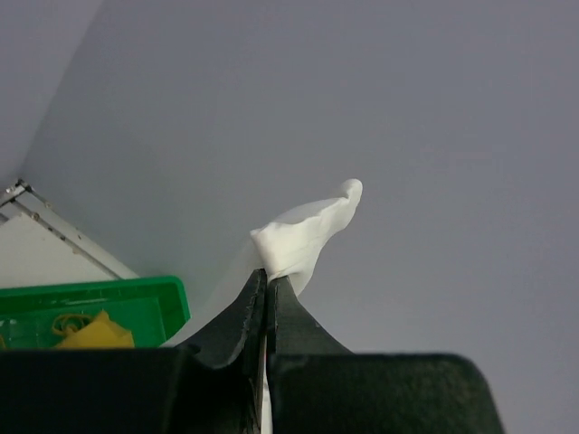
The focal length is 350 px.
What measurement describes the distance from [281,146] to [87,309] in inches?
14.44

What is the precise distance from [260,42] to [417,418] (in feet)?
1.201

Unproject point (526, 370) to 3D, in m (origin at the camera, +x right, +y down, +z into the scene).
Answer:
(0.341, 0.222, 0.514)

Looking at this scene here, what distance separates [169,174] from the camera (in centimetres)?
46.1

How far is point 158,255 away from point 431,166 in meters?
0.422

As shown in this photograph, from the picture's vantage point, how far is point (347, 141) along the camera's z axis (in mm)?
378

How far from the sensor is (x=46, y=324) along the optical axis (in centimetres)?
45.8

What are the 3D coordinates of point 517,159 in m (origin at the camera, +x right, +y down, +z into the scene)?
(0.223, -0.060, 0.349)

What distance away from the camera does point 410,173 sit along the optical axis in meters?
0.382

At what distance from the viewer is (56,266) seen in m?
0.506

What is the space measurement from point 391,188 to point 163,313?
410 millimetres

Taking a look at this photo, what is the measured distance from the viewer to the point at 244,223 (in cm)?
47.9

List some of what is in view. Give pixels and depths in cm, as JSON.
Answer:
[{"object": "bra", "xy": [307, 235], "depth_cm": 15.1}]

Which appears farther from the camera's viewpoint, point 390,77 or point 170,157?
point 170,157

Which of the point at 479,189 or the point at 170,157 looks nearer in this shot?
the point at 479,189

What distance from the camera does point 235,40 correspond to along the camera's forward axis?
34.4cm

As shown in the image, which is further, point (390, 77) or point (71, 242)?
point (71, 242)

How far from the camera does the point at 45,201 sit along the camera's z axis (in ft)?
1.794
